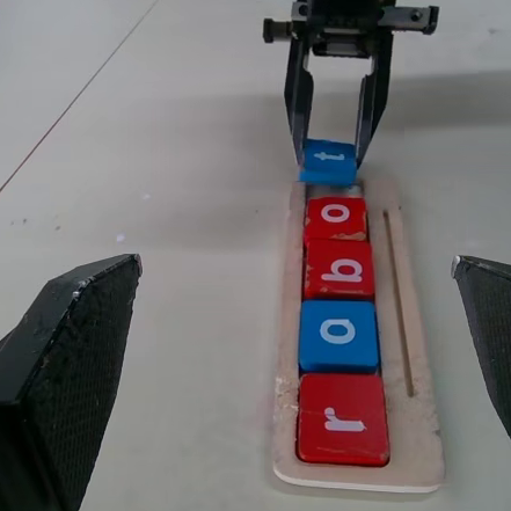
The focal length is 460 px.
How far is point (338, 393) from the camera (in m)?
0.17
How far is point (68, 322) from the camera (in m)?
0.07
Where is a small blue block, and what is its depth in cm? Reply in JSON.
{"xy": [337, 328], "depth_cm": 18.9}
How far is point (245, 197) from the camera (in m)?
0.27
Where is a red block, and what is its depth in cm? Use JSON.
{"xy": [342, 422], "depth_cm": 16.3}
